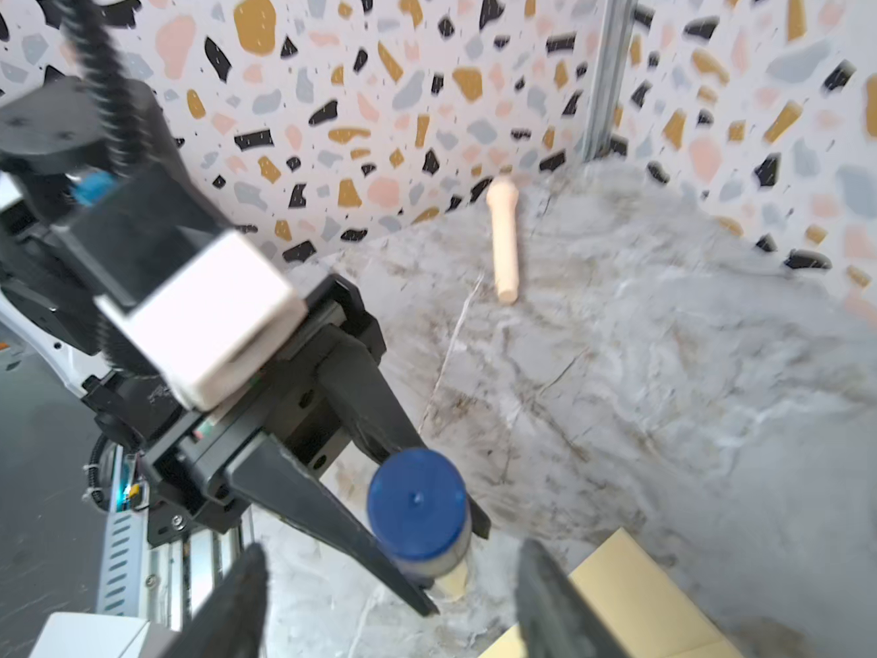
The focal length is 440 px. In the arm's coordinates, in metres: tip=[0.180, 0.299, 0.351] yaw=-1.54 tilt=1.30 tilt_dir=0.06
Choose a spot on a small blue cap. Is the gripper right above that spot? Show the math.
Small blue cap: at (418, 500)
Where the gripper would land: below the image
Offset right in the image ~ 0.007 m
Offset up in the image ~ 0.021 m
Image right, in the arm's axes = (cos(yaw), sin(yaw)) = (cos(-1.54), sin(-1.54)) = (0.031, -1.000)
Image up, in the arm's axes = (-sin(yaw), cos(yaw)) = (1.000, 0.031)
Move = offset right * image right + offset up * image up = 0.007 * (0.031, -1.000) + 0.021 * (1.000, 0.031) = (0.021, -0.006) m
Target = tip + move = (0.180, 0.299) + (0.021, -0.006) = (0.201, 0.293) m
Length of the move = sqrt(0.021**2 + (-0.006)**2) = 0.022 m
Lined up (within 0.02 m)? 0.022 >= 0.02, so no
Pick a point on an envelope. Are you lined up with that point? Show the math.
Envelope: at (673, 643)
Where the gripper would land: below the image
Offset right in the image ~ 0.188 m
Offset up in the image ~ 0.052 m
Image right, in the arm's axes = (cos(yaw), sin(yaw)) = (cos(-1.54), sin(-1.54)) = (0.031, -1.000)
Image up, in the arm's axes = (-sin(yaw), cos(yaw)) = (1.000, 0.031)
Move = offset right * image right + offset up * image up = 0.188 * (0.031, -1.000) + 0.052 * (1.000, 0.031) = (0.058, -0.186) m
Target = tip + move = (0.180, 0.299) + (0.058, -0.186) = (0.238, 0.113) m
Length of the move = sqrt(0.058**2 + (-0.186)**2) = 0.195 m
Lined up (within 0.02 m)? 0.195 >= 0.02, so no
